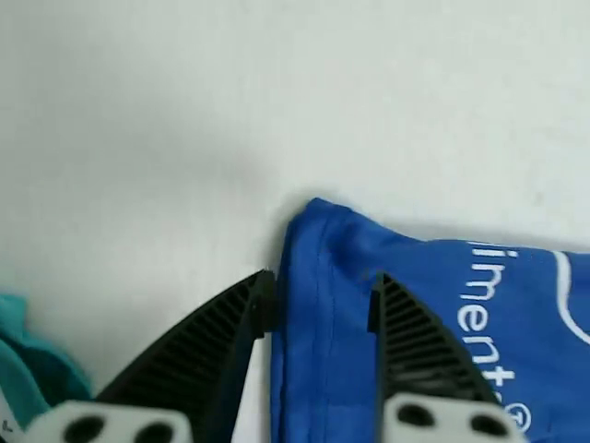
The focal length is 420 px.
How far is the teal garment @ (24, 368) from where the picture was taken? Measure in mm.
About 167 millimeters from the camera.

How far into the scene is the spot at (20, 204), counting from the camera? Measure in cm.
Somewhere near 17.0 centimeters.

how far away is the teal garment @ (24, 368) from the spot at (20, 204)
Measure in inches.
Roughly 2.6 inches.

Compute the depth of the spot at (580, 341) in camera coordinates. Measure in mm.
Maybe 167 millimeters.

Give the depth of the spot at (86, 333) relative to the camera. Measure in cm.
Somewhere near 18.2 centimeters.

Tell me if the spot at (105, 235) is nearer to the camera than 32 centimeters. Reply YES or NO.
YES

